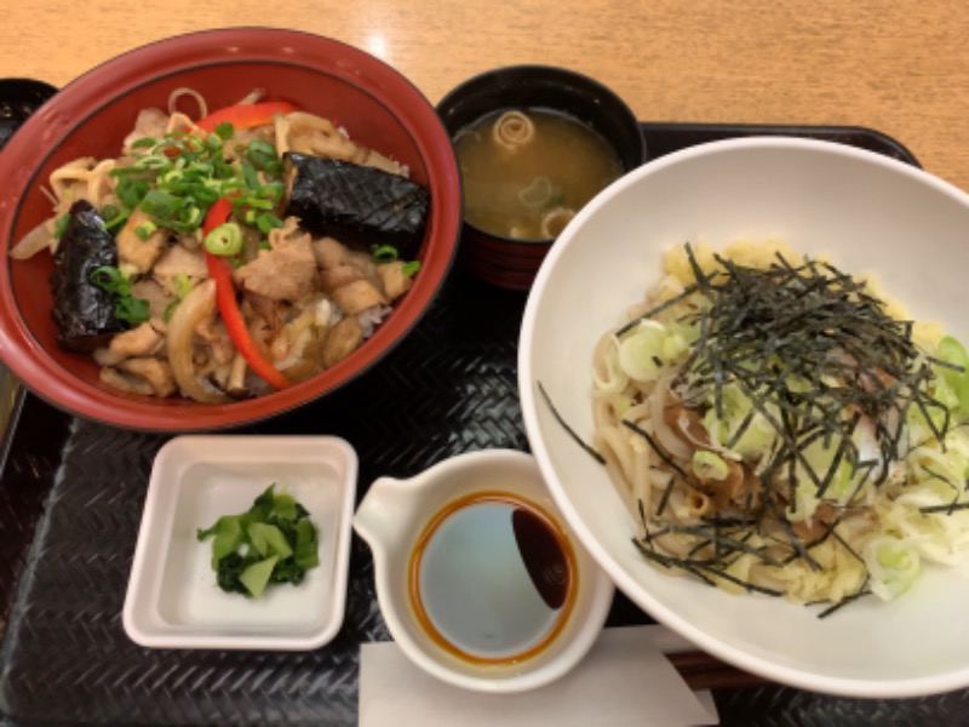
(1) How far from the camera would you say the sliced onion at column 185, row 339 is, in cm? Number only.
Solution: 37.4
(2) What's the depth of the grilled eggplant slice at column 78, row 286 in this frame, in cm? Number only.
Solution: 37.3
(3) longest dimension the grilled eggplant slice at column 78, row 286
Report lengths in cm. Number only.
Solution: 5.7
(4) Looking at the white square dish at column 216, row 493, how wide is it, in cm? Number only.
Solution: 9.1
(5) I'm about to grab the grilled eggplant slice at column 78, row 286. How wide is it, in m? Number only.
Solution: 0.023
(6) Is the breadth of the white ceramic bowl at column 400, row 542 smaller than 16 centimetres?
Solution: yes
